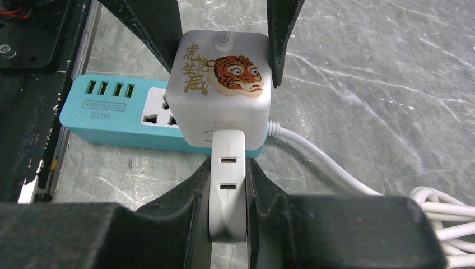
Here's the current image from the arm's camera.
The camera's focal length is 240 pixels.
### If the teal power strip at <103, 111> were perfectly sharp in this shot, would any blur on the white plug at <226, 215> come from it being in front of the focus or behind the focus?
In front of the focus.

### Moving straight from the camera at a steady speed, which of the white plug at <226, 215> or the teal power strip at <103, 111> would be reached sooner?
The white plug.

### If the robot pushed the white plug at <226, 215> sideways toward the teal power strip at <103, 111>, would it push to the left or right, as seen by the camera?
Left.

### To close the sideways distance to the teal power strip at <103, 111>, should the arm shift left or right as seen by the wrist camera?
Left.

